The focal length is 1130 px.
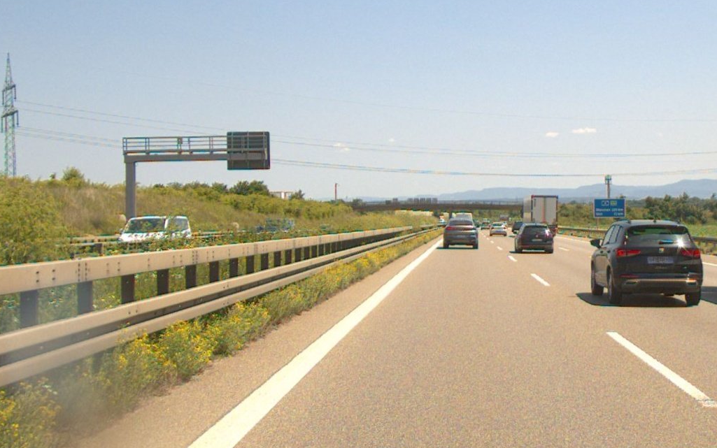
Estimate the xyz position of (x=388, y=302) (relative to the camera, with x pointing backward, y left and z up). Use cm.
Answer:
(-2232, -59, -147)

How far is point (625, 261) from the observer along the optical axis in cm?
1955

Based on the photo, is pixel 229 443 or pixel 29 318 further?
pixel 29 318

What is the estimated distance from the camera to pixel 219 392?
1050 cm

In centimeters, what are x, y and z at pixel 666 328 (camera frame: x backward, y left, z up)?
(-1693, -471, -153)

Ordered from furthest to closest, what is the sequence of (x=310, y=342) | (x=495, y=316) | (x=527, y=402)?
(x=495, y=316)
(x=310, y=342)
(x=527, y=402)

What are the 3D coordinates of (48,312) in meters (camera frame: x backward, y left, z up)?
(-10.85, 2.85, -0.78)

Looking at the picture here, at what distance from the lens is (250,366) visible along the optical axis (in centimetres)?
1239

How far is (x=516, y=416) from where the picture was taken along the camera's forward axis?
29.9 ft

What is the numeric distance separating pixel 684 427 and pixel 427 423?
6.66 ft

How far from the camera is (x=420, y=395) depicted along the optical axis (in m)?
10.2

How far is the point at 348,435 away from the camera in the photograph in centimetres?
842

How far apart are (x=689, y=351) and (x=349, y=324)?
5723mm

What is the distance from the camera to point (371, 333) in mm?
16175

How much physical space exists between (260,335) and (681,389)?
5.85 m

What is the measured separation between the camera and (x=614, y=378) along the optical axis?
11.4m

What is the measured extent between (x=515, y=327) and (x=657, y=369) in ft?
16.7

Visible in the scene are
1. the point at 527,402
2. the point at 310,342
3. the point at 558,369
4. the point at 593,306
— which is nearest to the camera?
the point at 527,402

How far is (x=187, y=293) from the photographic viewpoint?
14.3m

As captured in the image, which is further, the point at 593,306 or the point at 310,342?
the point at 593,306

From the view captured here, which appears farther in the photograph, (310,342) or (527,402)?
(310,342)

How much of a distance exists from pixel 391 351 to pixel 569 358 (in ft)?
7.17

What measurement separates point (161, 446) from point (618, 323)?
36.7 ft
